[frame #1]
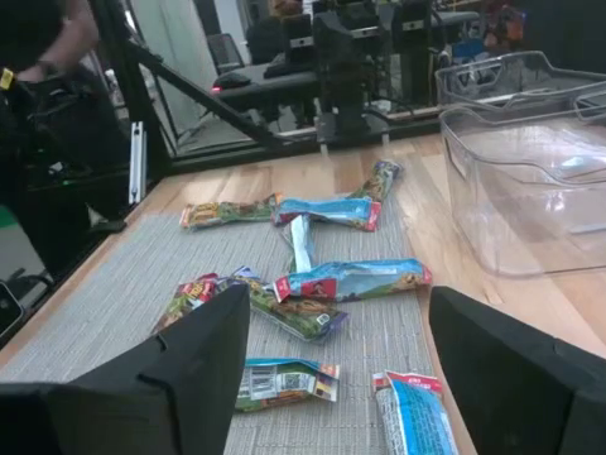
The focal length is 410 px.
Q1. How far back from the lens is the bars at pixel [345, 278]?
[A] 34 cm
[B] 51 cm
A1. [A]

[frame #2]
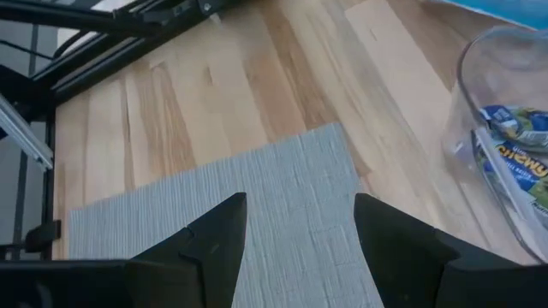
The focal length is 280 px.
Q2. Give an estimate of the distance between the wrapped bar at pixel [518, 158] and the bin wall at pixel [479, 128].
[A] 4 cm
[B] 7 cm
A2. [B]

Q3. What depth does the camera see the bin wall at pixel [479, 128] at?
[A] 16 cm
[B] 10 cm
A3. [A]

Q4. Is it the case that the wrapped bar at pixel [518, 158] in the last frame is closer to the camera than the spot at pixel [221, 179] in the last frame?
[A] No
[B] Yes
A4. [B]

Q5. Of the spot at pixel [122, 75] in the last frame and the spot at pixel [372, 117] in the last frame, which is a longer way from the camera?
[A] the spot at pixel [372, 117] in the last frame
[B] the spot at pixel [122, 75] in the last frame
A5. [B]

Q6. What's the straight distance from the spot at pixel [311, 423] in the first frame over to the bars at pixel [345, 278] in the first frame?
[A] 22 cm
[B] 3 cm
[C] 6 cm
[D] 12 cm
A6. [D]

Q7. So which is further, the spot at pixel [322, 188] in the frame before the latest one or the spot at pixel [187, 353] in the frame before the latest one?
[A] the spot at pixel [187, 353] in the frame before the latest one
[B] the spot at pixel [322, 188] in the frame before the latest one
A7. [B]

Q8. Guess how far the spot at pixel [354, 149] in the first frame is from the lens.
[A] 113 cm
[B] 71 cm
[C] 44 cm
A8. [B]

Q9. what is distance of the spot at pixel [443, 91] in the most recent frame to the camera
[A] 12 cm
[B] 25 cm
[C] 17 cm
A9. [B]

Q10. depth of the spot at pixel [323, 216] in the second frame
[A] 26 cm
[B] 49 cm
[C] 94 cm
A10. [A]

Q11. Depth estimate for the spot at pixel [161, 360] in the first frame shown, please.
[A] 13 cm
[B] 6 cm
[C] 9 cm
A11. [B]

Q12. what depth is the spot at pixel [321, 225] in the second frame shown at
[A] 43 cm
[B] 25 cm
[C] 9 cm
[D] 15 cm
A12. [B]

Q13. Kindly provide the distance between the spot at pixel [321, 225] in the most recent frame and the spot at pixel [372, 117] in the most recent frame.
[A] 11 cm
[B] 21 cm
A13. [A]

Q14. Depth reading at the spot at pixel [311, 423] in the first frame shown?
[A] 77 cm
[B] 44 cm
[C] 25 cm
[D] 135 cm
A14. [C]

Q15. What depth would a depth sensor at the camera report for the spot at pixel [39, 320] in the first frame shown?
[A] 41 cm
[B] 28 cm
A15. [A]

